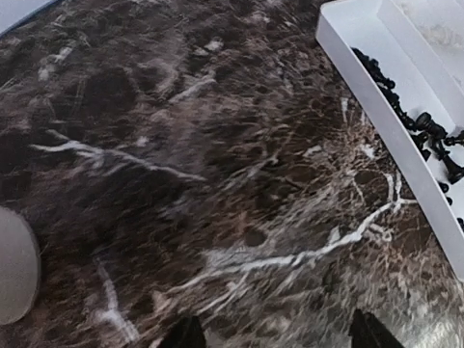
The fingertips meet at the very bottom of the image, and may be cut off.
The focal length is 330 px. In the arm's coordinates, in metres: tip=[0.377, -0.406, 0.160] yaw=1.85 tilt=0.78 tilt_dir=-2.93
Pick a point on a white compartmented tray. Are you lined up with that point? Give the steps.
White compartmented tray: pixel (388, 22)
Where the gripper would land if it went straight down: (262, 301)
Error right in the image ≈ 0.124 m
Error up in the image ≈ 0.247 m
Image right, in the arm's axes = (cos(yaw), sin(yaw)) = (cos(1.85), sin(1.85)) = (-0.276, 0.961)
Image up, in the arm's axes = (-sin(yaw), cos(yaw)) = (-0.961, -0.276)
Move = error right × image right + error up × image up = 0.124 × (-0.276, 0.961) + 0.247 × (-0.961, -0.276) = (-0.272, 0.051) m
Target = tip + move = (0.377, -0.406) + (-0.272, 0.051) = (0.105, -0.355) m
Distance to move = √((-0.272)² + 0.051²) = 0.277 m
Lined up (within 0.02 m)? 0.277 ≥ 0.02, so no
